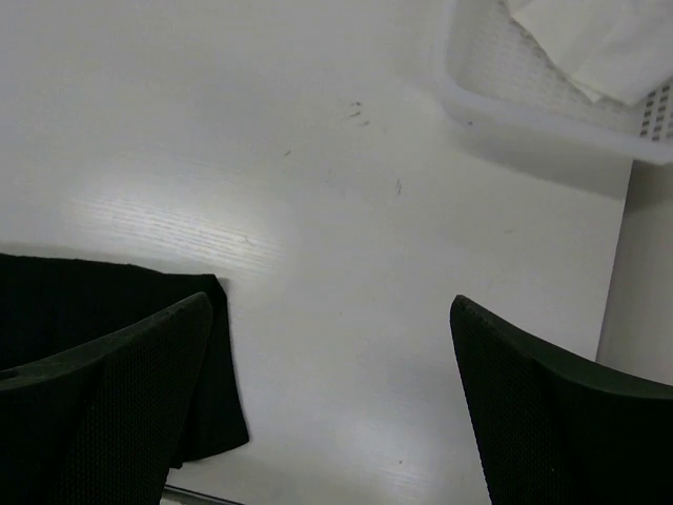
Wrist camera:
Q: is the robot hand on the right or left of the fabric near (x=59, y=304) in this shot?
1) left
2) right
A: 2
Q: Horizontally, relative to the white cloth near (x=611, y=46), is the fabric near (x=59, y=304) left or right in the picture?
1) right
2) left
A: 2
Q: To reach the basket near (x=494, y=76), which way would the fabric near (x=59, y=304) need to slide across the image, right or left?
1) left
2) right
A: 2
